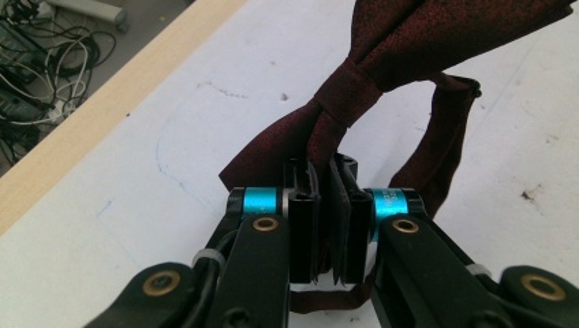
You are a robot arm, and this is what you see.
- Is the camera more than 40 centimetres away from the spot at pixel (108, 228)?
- no
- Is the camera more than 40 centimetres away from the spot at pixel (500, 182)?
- no
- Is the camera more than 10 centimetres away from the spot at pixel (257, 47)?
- yes
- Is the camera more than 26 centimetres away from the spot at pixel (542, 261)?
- no
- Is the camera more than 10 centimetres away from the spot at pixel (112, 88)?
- yes
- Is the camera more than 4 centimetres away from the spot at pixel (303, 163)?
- yes
